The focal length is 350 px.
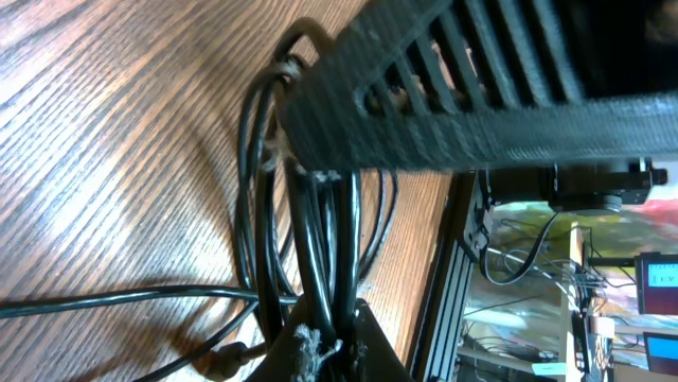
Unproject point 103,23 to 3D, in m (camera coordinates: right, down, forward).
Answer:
(-0.095, -0.067, 0.136)

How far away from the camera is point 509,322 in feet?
5.615

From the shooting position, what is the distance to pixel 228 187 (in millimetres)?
178

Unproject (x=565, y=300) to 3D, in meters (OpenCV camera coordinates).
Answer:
(0.732, 0.353, 1.108)

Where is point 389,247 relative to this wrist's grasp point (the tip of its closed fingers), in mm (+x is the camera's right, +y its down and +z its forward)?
(43, 14, 197)

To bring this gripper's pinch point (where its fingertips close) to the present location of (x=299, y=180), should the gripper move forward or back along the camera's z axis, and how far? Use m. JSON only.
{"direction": "back", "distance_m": 0.017}

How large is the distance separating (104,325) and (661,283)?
1616 mm

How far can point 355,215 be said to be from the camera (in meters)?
0.082

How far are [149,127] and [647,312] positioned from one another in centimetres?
169.4

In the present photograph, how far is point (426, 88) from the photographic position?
61 millimetres

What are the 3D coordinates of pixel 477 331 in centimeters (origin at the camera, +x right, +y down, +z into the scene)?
(77.2, 78.4, 192.3)

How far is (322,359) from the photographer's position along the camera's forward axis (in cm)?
7.7

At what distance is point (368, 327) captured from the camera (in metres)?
0.073

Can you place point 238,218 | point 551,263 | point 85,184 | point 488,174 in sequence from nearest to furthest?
point 85,184 → point 238,218 → point 488,174 → point 551,263

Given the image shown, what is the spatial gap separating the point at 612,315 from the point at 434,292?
1546 millimetres

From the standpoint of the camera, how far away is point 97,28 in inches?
5.31

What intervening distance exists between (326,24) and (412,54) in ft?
0.659

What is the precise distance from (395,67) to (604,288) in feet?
5.294

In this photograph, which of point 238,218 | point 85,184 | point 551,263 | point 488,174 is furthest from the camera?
point 551,263

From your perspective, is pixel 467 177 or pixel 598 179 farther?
pixel 467 177

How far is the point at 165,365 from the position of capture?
5.96 inches

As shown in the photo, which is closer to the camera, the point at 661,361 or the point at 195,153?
the point at 195,153

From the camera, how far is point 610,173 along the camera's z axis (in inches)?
11.30

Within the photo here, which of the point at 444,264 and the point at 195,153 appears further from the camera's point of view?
the point at 444,264

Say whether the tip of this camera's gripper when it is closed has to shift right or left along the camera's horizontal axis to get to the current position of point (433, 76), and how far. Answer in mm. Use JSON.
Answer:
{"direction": "right", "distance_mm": 17}

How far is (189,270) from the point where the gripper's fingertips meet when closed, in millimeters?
96

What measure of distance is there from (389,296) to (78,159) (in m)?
0.236
